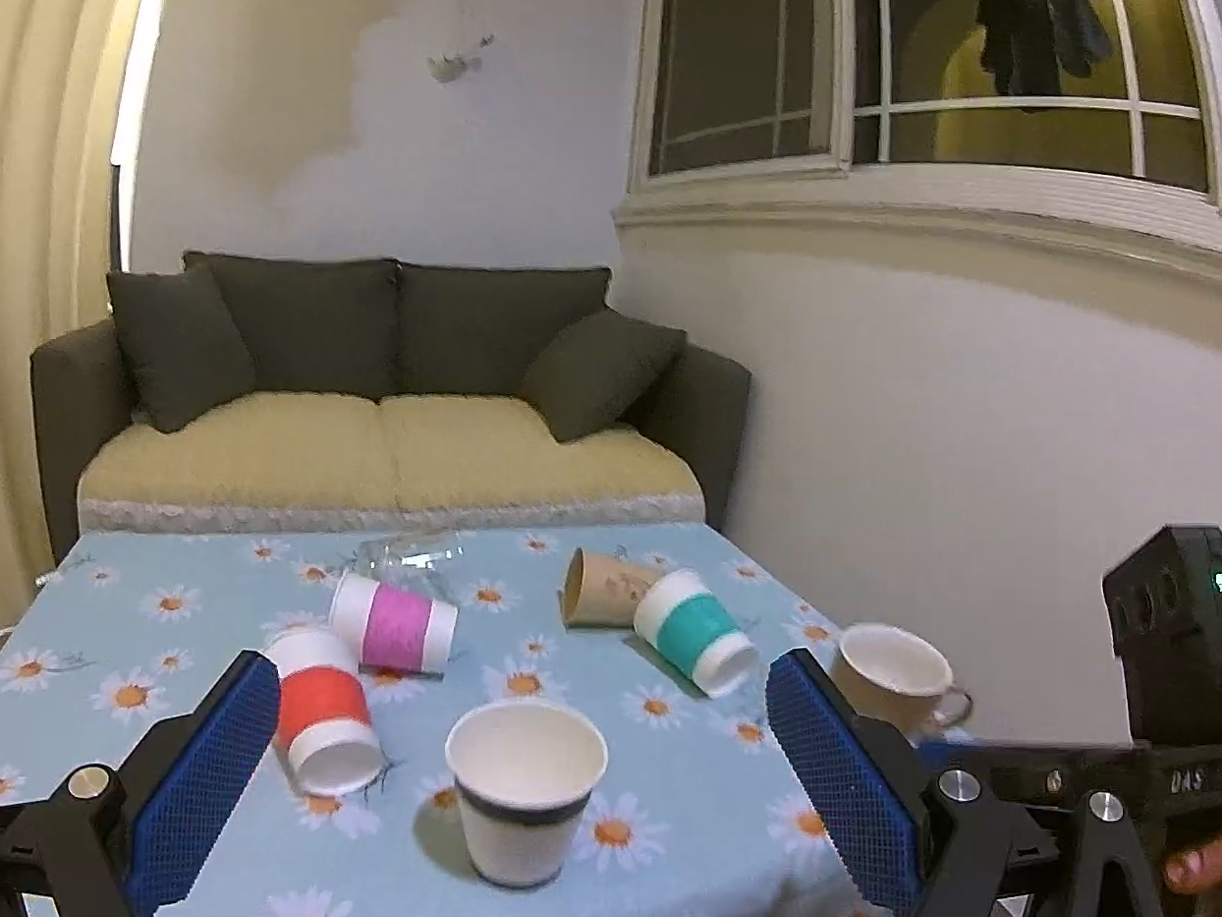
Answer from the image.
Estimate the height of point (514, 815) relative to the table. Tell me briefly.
Relative to the table, the height of point (514, 815) is 7.8 centimeters.
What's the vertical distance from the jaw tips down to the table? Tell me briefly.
The fingertips are 21.5 centimeters off the table.
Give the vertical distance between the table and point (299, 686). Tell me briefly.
Relative to the table, the height of point (299, 686) is 5.8 centimeters.
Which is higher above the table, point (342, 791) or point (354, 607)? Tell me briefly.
Of point (342, 791) and point (354, 607), point (354, 607) is higher.
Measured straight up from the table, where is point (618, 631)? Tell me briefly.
Relative to the table, the height of point (618, 631) is 0.0 centimeters.
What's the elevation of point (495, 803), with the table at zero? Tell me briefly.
Measured up from the table, point (495, 803) is at 8.5 centimeters.
